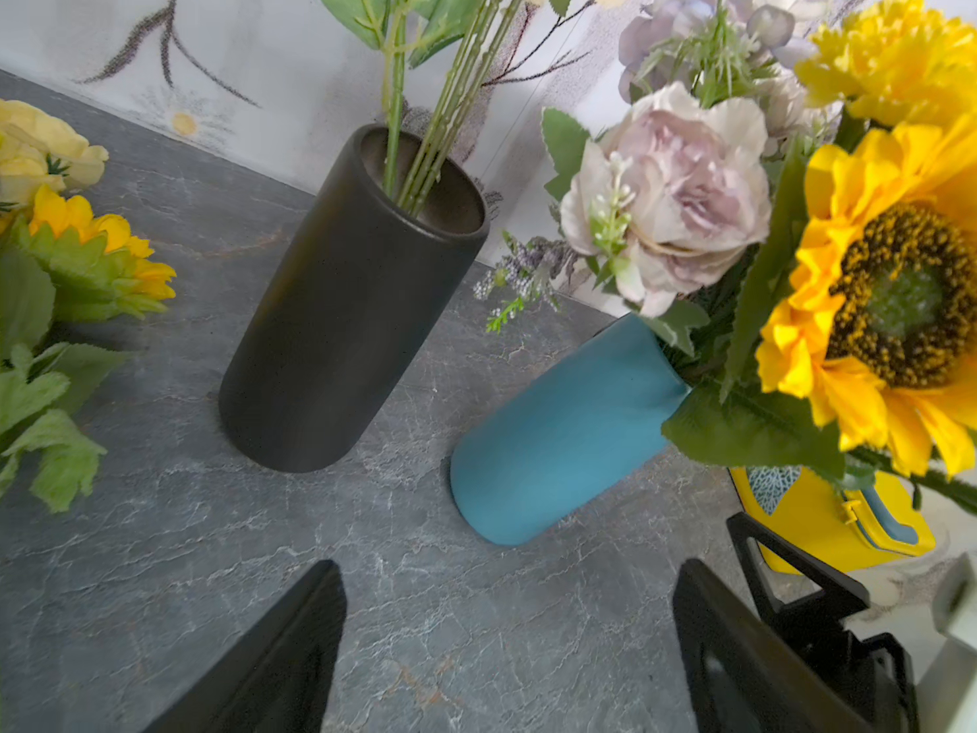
**Compute the norm of the vector from the blue vase at pixel (575,432) to the sunflower at pixel (952,308). (in centimetres) Tell me briefly.**
Roughly 19 cm.

**In this image, is the blue vase at pixel (575,432) narrower than 10 cm? Answer yes or no.**
Yes.

**Camera-wise, the black vase at pixel (372,267) or the sunflower at pixel (952,308), which is closer? Answer in a sentence.**
I'd say the sunflower.

**What is the depth value of the yellow bin? (in centimetres) Tell me briefly.**
Maybe 51 cm.

